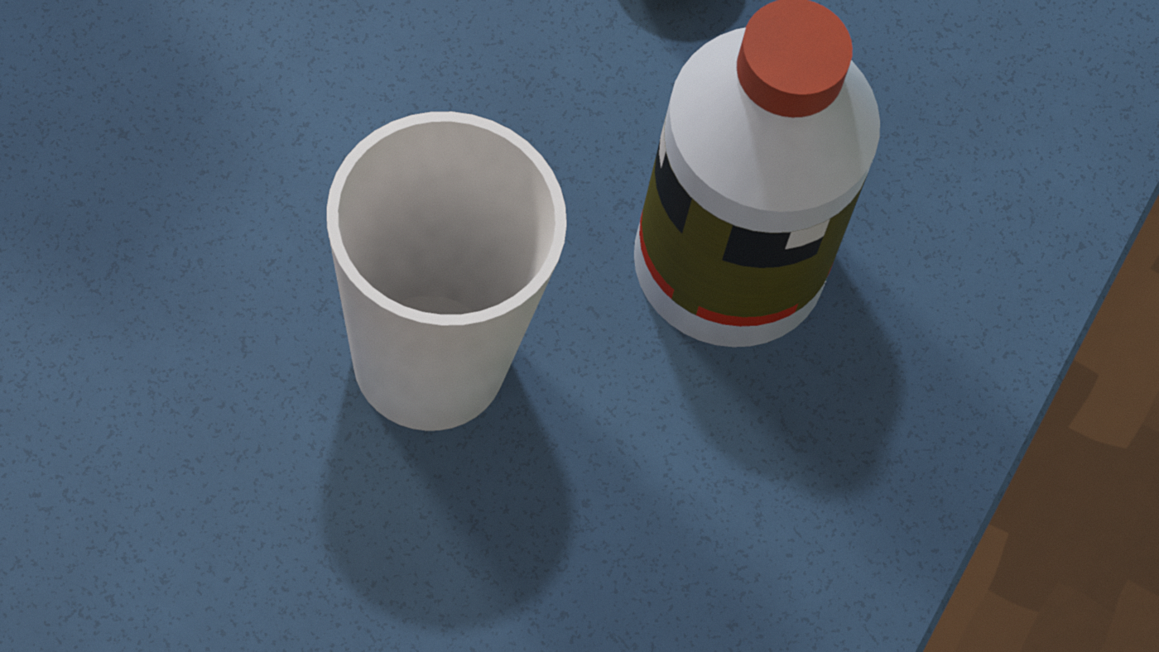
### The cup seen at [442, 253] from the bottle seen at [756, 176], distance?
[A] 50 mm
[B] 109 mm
B

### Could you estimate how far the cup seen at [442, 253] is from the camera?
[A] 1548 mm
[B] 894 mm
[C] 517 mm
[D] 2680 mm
B

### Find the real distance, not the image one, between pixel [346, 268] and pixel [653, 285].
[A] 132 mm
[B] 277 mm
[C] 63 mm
A

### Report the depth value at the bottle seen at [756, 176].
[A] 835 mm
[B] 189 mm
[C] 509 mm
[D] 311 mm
A

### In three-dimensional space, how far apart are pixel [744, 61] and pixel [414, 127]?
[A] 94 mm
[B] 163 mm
A

